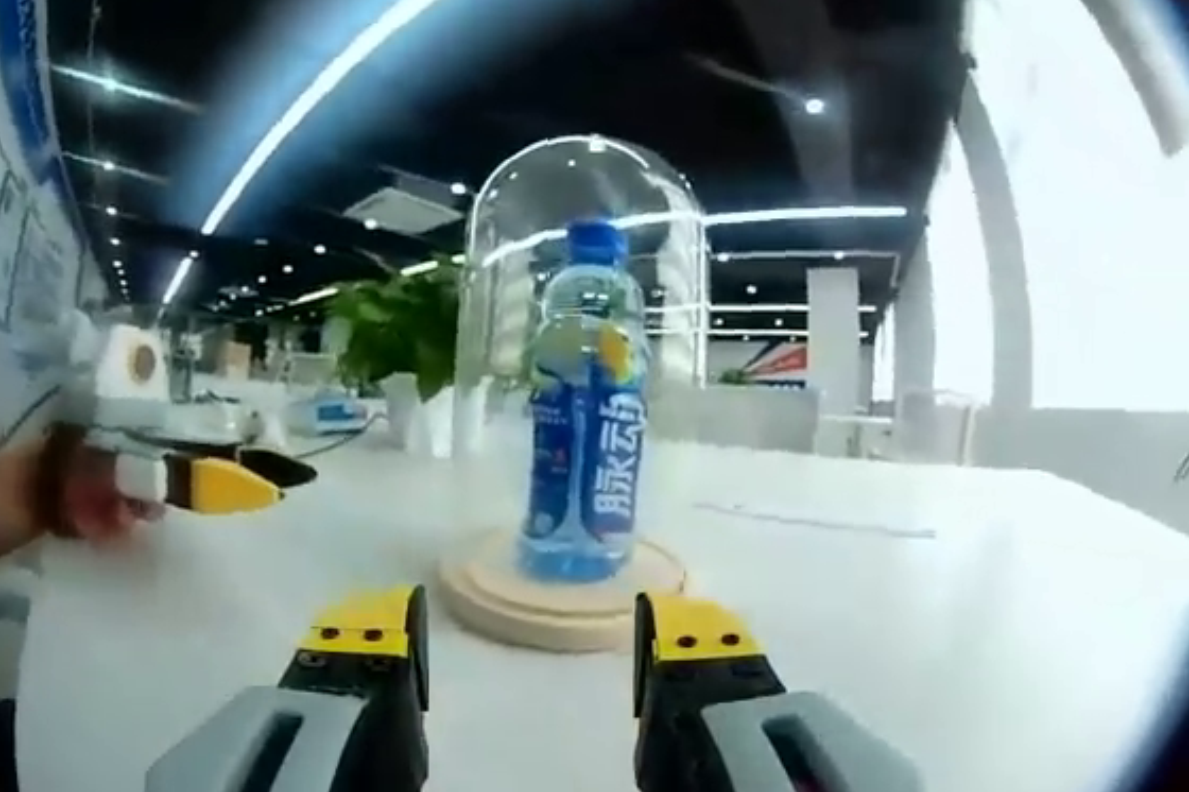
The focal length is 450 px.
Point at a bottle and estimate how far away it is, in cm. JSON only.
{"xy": [591, 332], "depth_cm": 23.9}
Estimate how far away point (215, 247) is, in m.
4.174
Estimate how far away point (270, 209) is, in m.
3.886
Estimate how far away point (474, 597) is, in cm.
21.2
